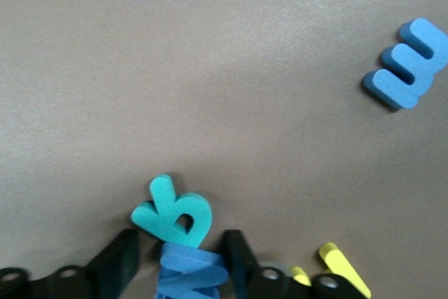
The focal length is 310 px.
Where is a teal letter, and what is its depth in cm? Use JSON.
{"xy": [174, 214], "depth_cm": 14.1}
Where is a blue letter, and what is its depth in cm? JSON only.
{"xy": [189, 287], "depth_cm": 14.1}
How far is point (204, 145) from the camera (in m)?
0.148
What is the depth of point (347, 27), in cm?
14.5
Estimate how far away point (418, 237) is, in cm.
15.4
